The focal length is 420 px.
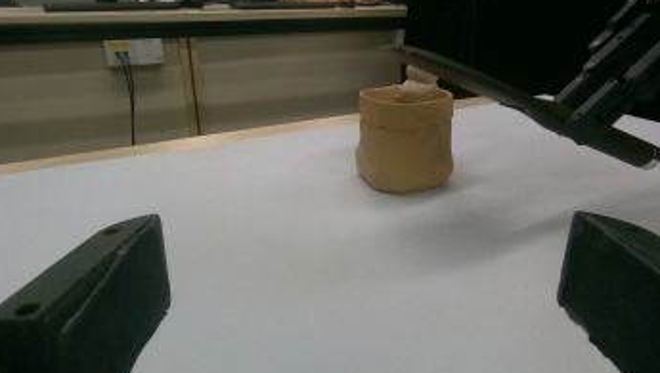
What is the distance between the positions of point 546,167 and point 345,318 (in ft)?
0.97

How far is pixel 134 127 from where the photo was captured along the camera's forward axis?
141.5cm

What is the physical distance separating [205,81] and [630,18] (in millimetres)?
1367

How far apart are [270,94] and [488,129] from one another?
1.19 m

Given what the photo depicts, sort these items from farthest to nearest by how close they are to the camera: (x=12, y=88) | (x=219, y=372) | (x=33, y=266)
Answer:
(x=12, y=88)
(x=33, y=266)
(x=219, y=372)

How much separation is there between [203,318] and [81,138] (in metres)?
1.38

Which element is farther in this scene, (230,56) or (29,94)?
(230,56)

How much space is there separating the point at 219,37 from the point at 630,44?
1.34m

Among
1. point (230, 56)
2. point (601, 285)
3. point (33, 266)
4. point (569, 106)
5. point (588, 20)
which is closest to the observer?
point (601, 285)

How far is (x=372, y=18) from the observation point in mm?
1649

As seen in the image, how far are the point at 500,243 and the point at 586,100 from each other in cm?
11.5

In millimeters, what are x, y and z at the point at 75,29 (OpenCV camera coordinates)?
(-758, -467, 1223)

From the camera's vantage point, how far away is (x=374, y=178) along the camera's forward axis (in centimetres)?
34.9

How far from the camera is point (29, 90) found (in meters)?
1.23

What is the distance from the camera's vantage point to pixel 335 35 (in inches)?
63.84

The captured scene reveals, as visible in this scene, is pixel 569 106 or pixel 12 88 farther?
pixel 12 88

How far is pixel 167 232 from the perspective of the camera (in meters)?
0.29

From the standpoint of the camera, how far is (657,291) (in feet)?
0.21

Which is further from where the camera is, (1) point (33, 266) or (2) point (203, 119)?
(2) point (203, 119)

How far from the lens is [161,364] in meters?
0.18

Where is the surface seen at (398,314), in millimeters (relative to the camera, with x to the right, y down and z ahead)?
(37, 68, 219)

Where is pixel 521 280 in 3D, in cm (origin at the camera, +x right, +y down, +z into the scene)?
(11.5, 5.7, 24.9)

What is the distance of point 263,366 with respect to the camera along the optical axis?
0.610ft
